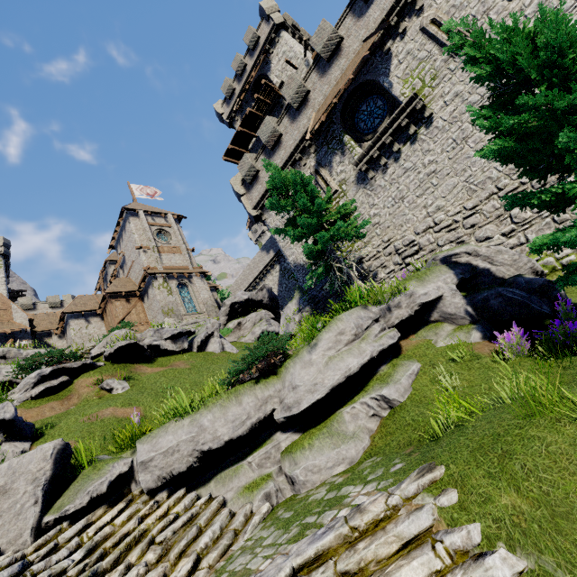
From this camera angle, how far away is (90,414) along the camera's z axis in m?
10.4

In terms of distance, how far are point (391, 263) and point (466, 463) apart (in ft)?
40.6

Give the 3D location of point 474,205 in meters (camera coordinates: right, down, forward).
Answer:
(8.01, -3.59, 12.41)

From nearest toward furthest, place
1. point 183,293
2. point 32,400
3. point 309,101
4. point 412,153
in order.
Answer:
point 32,400, point 412,153, point 309,101, point 183,293

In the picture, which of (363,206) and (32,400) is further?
(363,206)

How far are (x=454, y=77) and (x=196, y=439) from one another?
56.7ft

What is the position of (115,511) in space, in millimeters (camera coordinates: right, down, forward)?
(-3535, 4568, 5906)

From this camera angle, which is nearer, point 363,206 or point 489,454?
point 489,454

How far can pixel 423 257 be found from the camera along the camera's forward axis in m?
13.6

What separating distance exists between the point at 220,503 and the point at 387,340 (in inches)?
205

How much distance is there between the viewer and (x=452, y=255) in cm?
956

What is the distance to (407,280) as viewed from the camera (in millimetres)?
8984

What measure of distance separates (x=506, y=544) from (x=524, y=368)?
3.92 metres

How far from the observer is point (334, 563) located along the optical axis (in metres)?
3.21

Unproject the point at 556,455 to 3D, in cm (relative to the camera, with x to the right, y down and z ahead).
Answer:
(265, 165, 285)

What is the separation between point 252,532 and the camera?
16.8 ft

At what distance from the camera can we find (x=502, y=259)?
8898 mm

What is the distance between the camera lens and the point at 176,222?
35906mm

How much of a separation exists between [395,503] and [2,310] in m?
33.9

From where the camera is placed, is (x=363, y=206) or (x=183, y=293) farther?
(x=183, y=293)

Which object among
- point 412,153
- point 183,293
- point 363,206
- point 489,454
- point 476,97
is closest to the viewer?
point 489,454

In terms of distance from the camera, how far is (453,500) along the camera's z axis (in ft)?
10.4

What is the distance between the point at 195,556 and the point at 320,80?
21282mm
